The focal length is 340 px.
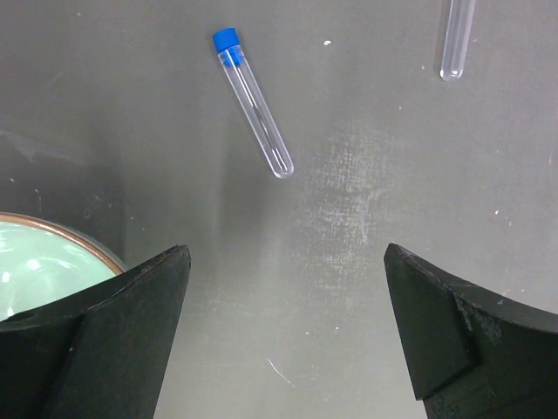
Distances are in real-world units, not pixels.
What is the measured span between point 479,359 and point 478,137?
7.63 inches

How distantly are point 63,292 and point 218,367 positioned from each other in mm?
106

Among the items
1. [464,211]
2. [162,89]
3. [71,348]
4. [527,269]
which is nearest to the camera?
[71,348]

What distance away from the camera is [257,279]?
0.218 metres

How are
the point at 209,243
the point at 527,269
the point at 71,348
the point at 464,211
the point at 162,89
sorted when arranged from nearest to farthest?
the point at 71,348, the point at 162,89, the point at 209,243, the point at 464,211, the point at 527,269

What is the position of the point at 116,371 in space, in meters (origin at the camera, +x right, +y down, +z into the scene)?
(-0.043, 0.042, 0.087)

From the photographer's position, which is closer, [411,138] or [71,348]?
[71,348]

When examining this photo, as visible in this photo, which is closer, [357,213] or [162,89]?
[162,89]

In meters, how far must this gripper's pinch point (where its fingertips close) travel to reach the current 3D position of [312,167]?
0.077

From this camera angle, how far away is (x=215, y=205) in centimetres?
20.2

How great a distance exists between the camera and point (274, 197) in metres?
0.208

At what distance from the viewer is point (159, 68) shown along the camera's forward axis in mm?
180

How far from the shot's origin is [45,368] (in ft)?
0.205

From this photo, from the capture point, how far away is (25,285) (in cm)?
18.6

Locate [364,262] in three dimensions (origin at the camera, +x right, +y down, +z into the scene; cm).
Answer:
(5.5, 3.5, 23.1)

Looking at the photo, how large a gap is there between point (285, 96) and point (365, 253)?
114 mm

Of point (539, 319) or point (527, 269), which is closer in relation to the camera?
point (539, 319)

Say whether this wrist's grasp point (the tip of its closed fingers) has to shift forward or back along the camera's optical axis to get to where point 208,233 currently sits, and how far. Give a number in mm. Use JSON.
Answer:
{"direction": "forward", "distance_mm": 56}

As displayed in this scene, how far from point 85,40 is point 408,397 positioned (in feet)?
1.053

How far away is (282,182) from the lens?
0.680 feet

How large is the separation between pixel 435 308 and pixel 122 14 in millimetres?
194

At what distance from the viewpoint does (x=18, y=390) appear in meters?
0.060

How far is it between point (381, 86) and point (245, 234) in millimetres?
122

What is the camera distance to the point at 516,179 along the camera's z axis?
24.1 centimetres

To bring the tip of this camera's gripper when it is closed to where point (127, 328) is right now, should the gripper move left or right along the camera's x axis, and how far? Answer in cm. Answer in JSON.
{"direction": "left", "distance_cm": 4.4}

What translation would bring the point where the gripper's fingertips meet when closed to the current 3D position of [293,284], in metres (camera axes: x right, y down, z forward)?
(0.006, 0.029, 0.075)

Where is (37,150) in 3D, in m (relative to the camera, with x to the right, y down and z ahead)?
(-0.129, -0.031, 0.177)
